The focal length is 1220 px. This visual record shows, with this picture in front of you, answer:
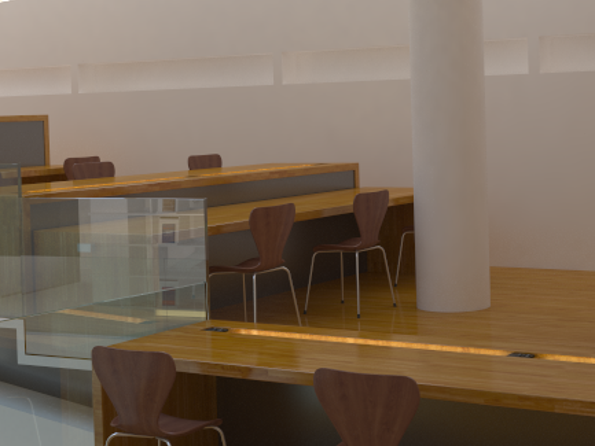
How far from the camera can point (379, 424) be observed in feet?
12.7

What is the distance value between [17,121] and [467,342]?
5.94 m

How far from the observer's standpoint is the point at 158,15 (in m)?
10.3

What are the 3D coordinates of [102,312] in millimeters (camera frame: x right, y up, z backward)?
(-794, -361, -5071)

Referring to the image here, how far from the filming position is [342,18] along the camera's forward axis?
9.30m

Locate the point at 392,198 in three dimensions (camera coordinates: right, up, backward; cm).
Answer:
(59, 15, -758)

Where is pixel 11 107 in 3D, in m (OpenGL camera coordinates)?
(-2.63, 1.07, -11.38)

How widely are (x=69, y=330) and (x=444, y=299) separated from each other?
8.56 feet

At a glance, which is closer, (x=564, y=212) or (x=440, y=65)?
(x=440, y=65)

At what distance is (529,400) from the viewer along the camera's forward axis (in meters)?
3.88

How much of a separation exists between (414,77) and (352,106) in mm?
2437

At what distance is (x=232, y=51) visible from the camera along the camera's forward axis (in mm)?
9911

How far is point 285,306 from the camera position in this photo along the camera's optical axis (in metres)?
7.31

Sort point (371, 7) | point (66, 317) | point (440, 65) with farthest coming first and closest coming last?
1. point (371, 7)
2. point (440, 65)
3. point (66, 317)

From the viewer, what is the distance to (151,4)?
10340 millimetres

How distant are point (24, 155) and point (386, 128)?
2956 mm

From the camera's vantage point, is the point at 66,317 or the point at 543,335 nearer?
the point at 66,317

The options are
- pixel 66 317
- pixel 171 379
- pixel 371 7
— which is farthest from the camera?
pixel 371 7

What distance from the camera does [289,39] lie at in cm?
959

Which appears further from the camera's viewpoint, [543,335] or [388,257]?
[388,257]

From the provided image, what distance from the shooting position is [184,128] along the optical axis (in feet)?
33.7

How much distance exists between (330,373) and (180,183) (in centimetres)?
330

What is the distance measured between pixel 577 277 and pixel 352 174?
1747 mm
